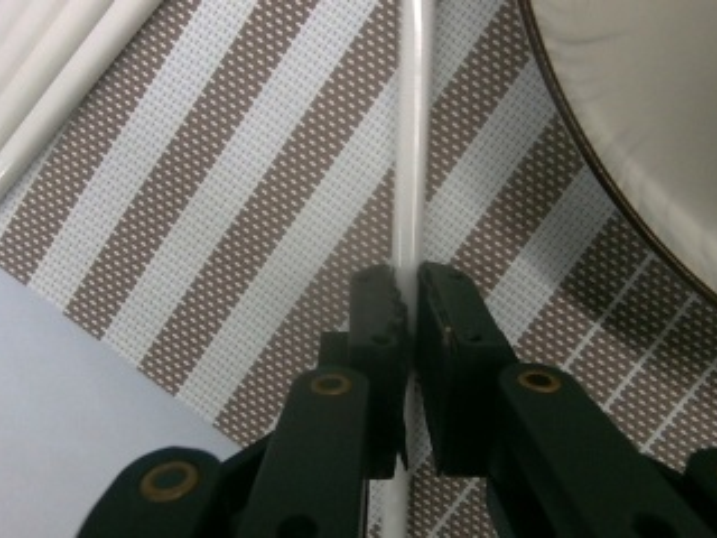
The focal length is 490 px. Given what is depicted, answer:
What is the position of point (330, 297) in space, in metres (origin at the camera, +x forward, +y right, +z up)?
(0.112, -0.006, -0.006)

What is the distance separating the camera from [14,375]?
0.398ft

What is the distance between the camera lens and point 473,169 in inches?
4.21

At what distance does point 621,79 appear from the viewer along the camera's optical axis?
91 millimetres

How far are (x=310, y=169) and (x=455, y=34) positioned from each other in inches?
1.69

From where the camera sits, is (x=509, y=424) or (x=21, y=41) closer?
(x=509, y=424)

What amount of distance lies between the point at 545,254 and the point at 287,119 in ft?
0.21

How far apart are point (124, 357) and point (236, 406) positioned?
0.03 metres

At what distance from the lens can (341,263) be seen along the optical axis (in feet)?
0.36

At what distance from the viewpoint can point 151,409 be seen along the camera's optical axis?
4.67 inches

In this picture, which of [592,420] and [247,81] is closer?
[592,420]

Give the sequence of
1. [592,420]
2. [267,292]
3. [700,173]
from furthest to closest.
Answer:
[267,292] > [700,173] > [592,420]

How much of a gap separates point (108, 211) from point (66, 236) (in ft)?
0.04

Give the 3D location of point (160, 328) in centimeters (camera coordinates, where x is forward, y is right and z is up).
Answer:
(11.7, -4.7, -1.4)

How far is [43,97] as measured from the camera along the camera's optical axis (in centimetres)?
11.2

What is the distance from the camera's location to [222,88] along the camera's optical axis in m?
0.11

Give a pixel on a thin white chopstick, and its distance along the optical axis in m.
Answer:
(408, 144), 0.106 m

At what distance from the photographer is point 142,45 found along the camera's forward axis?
111 mm
